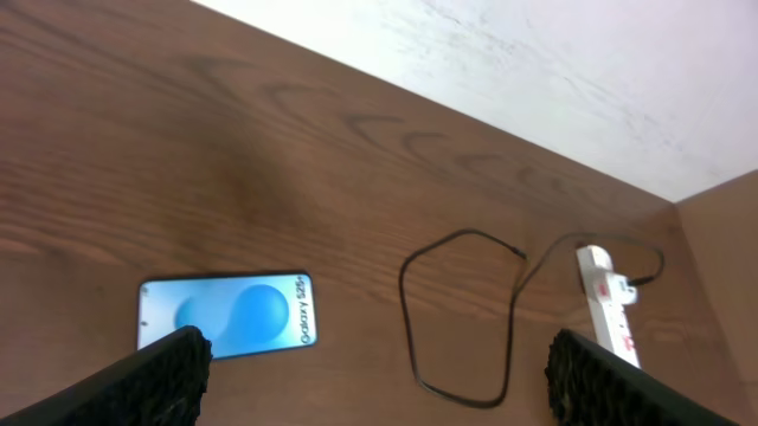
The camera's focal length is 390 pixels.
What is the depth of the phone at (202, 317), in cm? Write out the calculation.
Real size ~ 15.6 cm
Opposite edges: (138, 321), (313, 312)
Apparent size = sqrt((313 - 138)**2 + (321 - 312)**2) = 175 px
Distance = focal length * real size / apparent size = 390 * 15.6 / 175 = 34.8 cm
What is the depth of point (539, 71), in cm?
58.7
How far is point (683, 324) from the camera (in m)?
0.767
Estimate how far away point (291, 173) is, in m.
0.459
